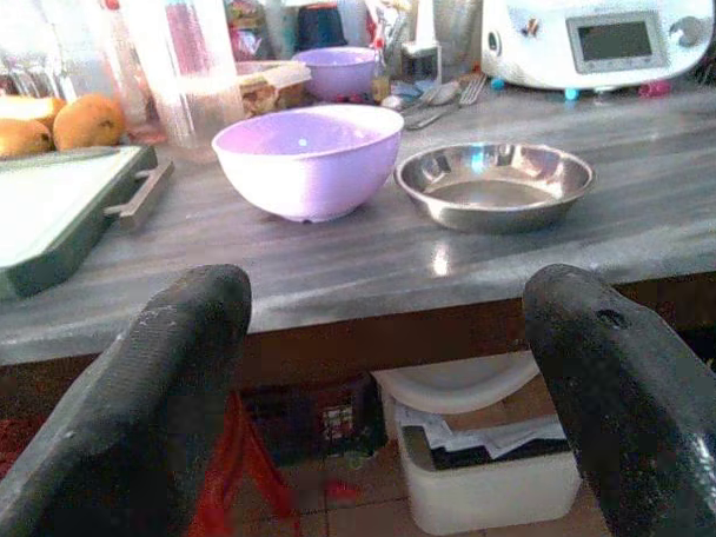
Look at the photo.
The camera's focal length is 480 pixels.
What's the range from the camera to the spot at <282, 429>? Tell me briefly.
38.6 inches from the camera.
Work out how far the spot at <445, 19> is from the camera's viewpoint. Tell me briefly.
Somewhere near 31.6 inches.
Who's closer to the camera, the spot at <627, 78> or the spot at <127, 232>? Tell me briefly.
That's the spot at <127, 232>.
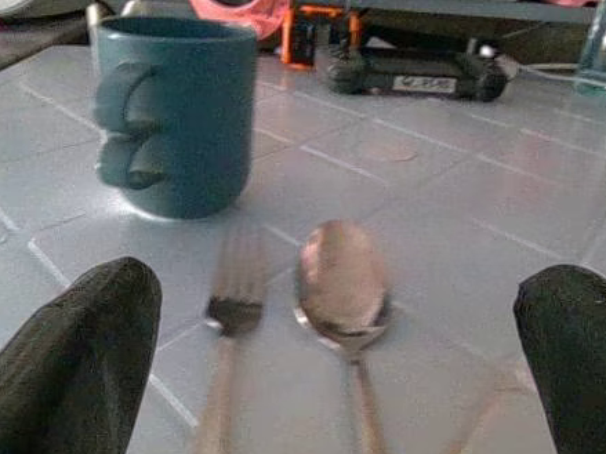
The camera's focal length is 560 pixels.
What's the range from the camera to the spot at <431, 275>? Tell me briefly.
10.1 inches from the camera.
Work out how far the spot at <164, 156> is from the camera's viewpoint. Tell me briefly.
Somewhere near 10.1 inches.
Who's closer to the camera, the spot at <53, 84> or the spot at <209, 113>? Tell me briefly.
That's the spot at <209, 113>.
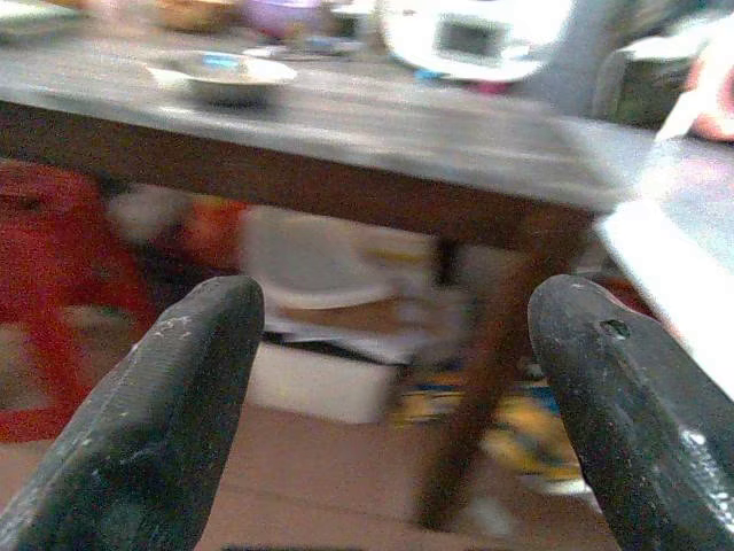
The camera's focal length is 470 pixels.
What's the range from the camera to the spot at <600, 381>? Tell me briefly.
2.9 inches from the camera.
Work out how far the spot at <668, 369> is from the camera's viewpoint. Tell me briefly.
Somewhere near 2.6 inches.
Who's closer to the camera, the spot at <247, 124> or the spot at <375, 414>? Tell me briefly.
That's the spot at <247, 124>.
